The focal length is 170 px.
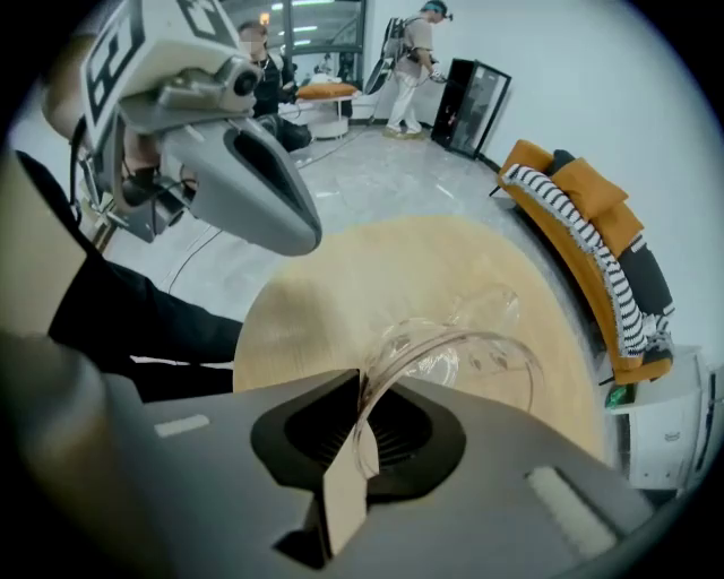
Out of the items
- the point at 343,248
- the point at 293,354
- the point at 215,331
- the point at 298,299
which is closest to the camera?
the point at 293,354

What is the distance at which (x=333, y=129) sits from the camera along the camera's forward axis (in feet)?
4.37

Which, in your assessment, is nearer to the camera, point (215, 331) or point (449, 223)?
point (449, 223)

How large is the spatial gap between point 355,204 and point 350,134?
1402mm

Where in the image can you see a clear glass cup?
(451, 350)

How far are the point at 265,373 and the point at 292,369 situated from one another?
31 millimetres

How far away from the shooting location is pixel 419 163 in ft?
4.15

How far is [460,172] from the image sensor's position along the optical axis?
1268 millimetres

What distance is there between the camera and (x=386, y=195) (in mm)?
1003

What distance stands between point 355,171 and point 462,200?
0.80 metres

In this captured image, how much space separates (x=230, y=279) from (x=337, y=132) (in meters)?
1.72

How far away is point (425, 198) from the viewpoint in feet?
3.34

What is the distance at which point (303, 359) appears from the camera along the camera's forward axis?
167mm

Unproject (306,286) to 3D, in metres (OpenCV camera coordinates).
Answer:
(-0.071, -0.001, 0.204)

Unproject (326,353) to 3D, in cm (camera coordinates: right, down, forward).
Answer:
(-3.9, 6.9, 17.1)

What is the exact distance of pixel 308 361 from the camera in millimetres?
166

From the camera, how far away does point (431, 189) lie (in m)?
1.07

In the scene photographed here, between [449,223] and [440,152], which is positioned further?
[440,152]

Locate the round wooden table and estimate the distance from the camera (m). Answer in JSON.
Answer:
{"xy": [373, 271], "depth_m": 0.217}
